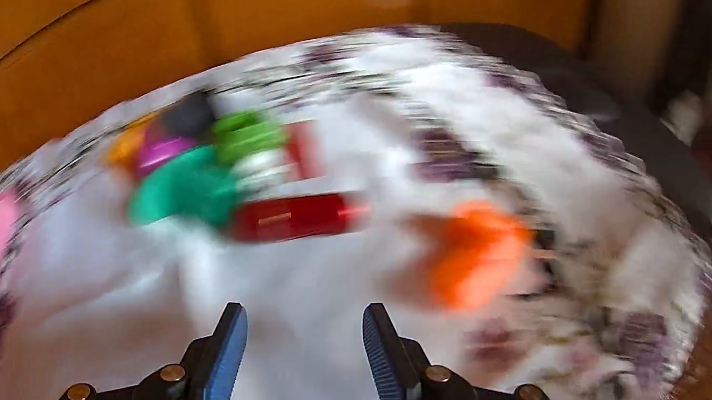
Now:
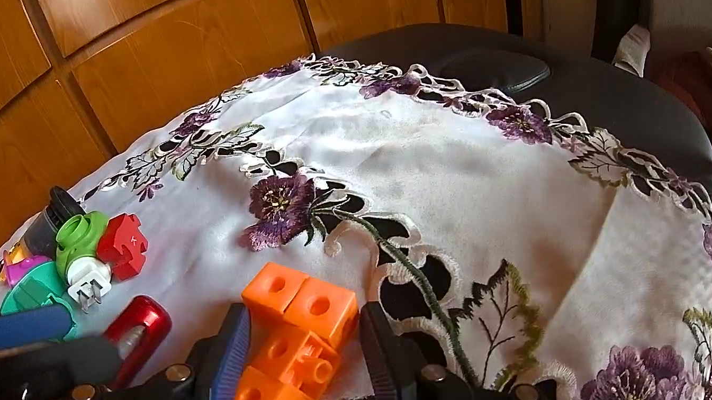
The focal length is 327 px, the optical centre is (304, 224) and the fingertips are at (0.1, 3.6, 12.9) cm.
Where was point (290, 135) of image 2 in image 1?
[435, 97]
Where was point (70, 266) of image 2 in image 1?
[244, 157]
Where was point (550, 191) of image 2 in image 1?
[613, 203]
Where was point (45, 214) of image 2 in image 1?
[189, 105]
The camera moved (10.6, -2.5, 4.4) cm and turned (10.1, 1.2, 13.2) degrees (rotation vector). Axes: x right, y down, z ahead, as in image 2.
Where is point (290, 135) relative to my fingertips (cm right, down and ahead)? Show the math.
In image 1: (435, 97)
Lens distortion: too large to triangulate
Estimated depth ≈ 26.3 cm
Right of the camera ≈ -1.1 cm
Down from the camera ≈ -7.4 cm
Offset = (right, down, depth) - fingertips = (-1.1, -7.4, 26.3) - (0.1, 3.6, 12.9) = (-1.2, -11.0, 13.4) cm
Between the fingers? no
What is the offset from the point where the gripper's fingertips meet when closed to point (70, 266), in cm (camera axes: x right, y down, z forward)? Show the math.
In image 1: (244, 157)
Lens distortion: too large to triangulate
Estimated depth ≈ 16.9 cm
Right of the camera ≈ -15.0 cm
Down from the camera ≈ 2.7 cm
Offset = (right, down, depth) - fingertips = (-15.0, 2.7, 16.9) - (0.1, 3.6, 12.9) = (-15.1, -0.9, 4.0) cm
Between the fingers? no
